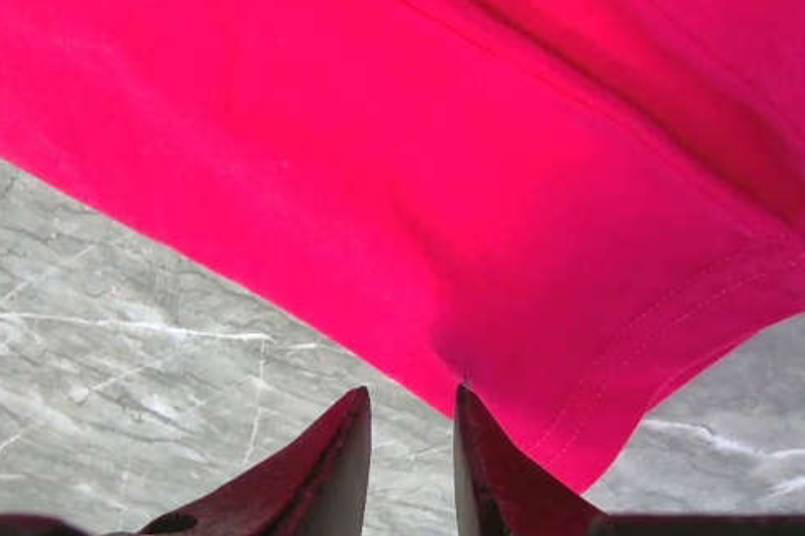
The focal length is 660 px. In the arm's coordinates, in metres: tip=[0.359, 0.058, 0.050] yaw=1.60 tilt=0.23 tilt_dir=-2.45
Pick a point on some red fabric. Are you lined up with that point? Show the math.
Red fabric: at (540, 165)
Spot straight below the gripper: (430, 318)
Error right in the image ≈ 0.024 m
Error up in the image ≈ 0.045 m
Image right, in the arm's axes = (cos(yaw), sin(yaw)) = (cos(1.60), sin(1.60)) = (-0.029, 1.000)
Image up, in the arm's axes = (-sin(yaw), cos(yaw)) = (-1.000, -0.029)
Move = error right · image right + error up · image up = 0.024 · (-0.029, 1.000) + 0.045 · (-1.000, -0.029) = (-0.046, 0.023) m
Goal = tip + move = (0.359, 0.058) + (-0.046, 0.023) = (0.313, 0.081) m
Length of the move = √((-0.046)² + 0.023²) = 0.051 m
Lined up (within 0.02 m)? 0.051 ≥ 0.02, so no
